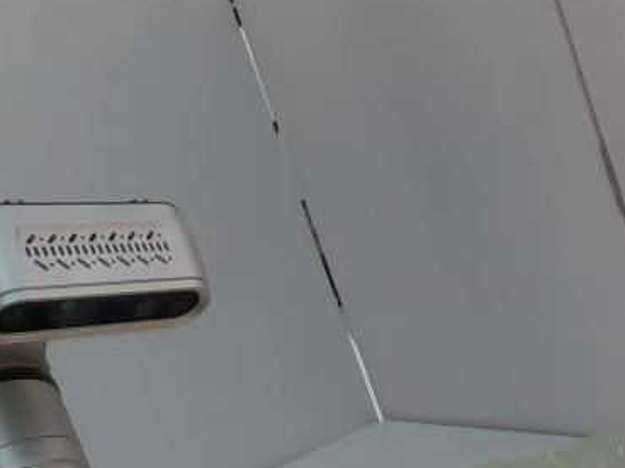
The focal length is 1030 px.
the point at (24, 73) or the point at (612, 272) nearer to camera the point at (612, 272)
the point at (546, 19) or the point at (135, 156) nearer to camera the point at (546, 19)
How far apart, point to point, are the point at (546, 19) and the point at (24, 73) in metres? roughly 0.479 m
I need to know: is the point at (51, 183) over 0.4 m from the camera? yes
From this vantage point, how far off is the point at (243, 331) in metres? roughly 1.012 m
For this image, determine the depth of the point at (401, 260). I need it in metres. roughly 0.932 m
Can you measure the point at (135, 156) to the point at (401, 260) in metres? roughly 0.272 m
